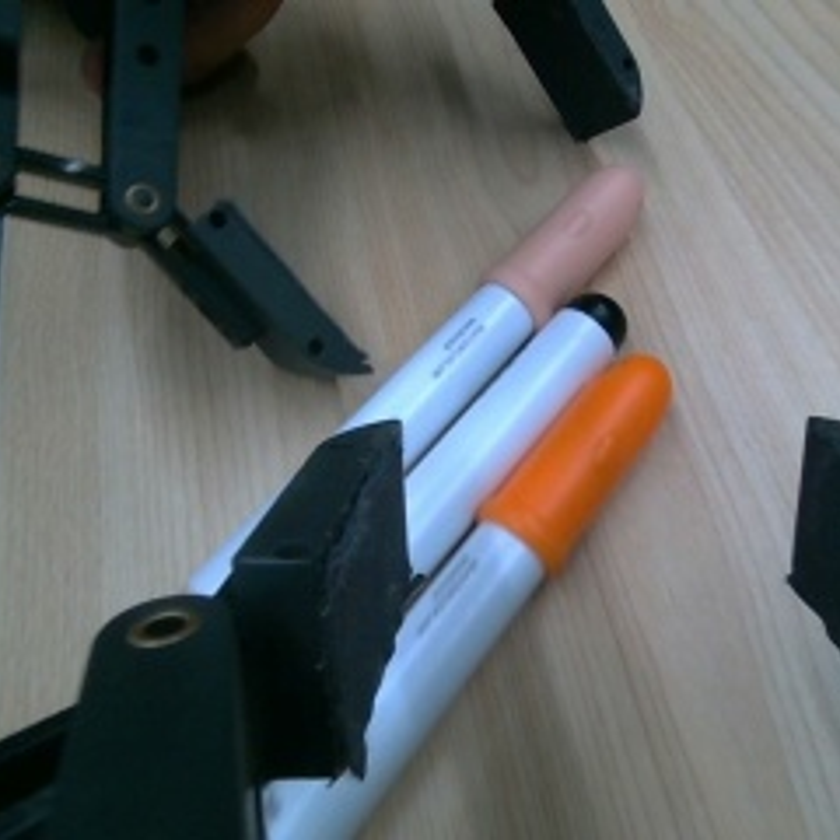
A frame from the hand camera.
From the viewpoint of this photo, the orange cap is 5 inches away.
